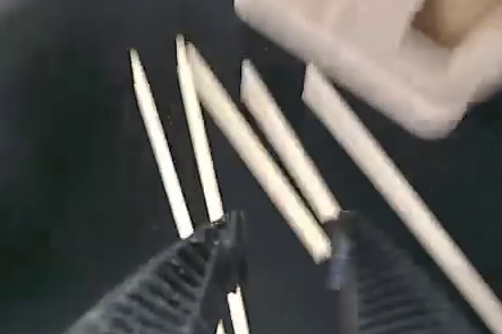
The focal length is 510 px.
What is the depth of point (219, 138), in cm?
24.7
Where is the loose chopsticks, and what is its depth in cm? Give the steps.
Pixel: (261, 153)
Endpoints: (188, 61), (325, 256)
Size in the image = √((325 − 188)² + (256 − 61)²) = 238 px
Physical size ≈ 11.5 cm
Distance = focal length × physical size / size in the image = 510 × 11.5 / 238 = 24.6 cm
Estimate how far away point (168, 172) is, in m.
0.24
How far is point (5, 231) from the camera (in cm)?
23.5
